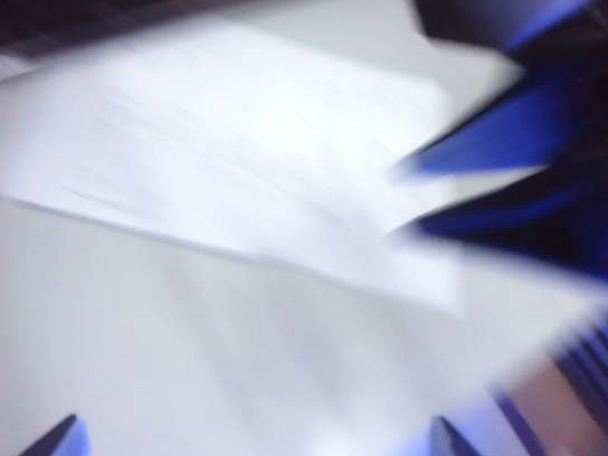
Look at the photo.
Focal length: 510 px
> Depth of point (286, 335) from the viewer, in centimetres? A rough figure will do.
30 centimetres
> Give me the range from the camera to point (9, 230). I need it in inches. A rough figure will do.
11 inches
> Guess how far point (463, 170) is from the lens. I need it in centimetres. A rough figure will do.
25 centimetres
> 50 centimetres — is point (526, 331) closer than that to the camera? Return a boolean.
True
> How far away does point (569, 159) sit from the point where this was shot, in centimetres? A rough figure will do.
17 centimetres
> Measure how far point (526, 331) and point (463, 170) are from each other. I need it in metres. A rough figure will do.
0.16 metres
